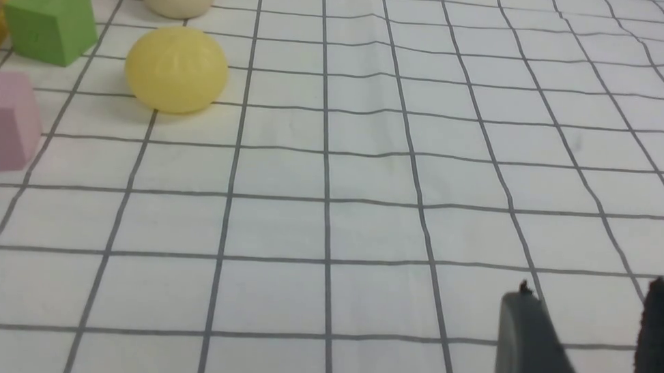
- Say how far the surface at 544,271 is from the surface at 106,209. Use centimeters.
- About 21.5 centimeters
- Using depth, how far is the surface at 226,299 from the surface at 114,192? Use centimeters.
- About 8.9 centimeters
- quick q: the surface at 480,4 farther from cam than the surface at 114,192? Reply YES or NO.
- YES
- How much distance separates the camera from the surface at 29,92? Use centimeters.
- About 31.7 centimeters
- Find the distance between the surface at 106,209 and the camera. Use centimeters.
- About 30.5 centimeters
- Tell me: the surface at 544,271 or the surface at 379,25, which is nearer the camera?
- The surface at 544,271
- For this image, determine the depth of the surface at 226,299. Use centimeters.
- About 27.1 centimeters
- how far is it the surface at 379,25 to the surface at 480,4
Use centimeters.
- About 10.3 centimeters
